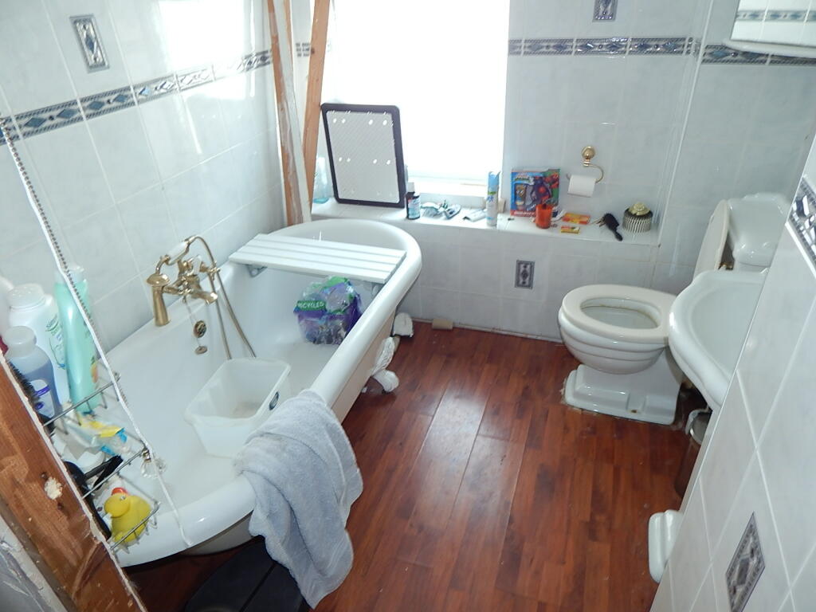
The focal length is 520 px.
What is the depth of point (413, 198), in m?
2.382
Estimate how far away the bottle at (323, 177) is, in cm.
258.6
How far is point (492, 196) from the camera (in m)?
2.223
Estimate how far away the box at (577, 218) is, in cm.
230.1
